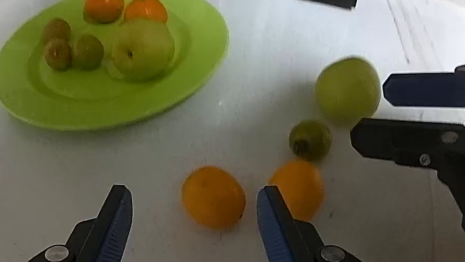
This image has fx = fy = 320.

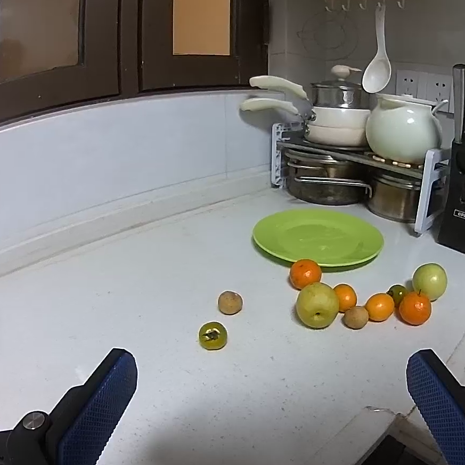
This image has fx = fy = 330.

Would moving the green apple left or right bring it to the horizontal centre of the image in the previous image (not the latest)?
Right
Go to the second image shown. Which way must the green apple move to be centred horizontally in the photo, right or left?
Left
